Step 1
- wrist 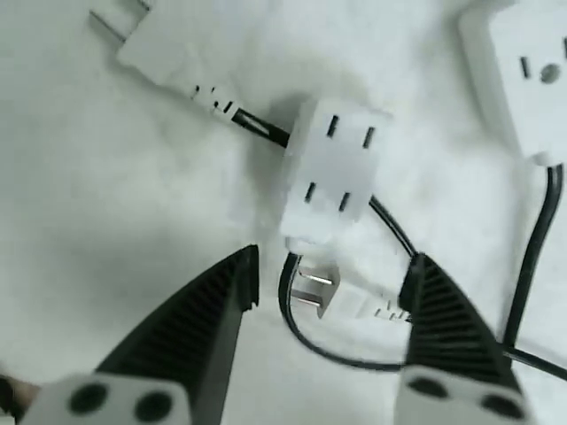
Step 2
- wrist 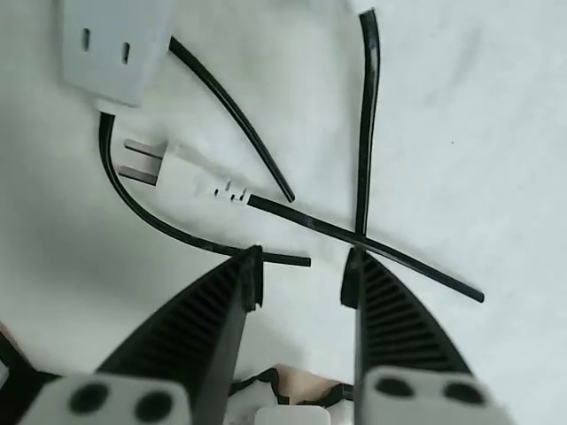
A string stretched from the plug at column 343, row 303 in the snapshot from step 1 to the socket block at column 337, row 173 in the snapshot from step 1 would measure 0.067 metres.
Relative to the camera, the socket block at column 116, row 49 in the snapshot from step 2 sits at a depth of 0.126 metres.
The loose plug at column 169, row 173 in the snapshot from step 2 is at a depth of 0.160 metres.
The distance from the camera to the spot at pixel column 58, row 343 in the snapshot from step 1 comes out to 0.199 metres.
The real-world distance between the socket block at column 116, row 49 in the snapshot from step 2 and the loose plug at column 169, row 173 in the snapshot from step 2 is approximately 0.050 metres.
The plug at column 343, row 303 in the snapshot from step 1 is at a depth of 0.169 metres.
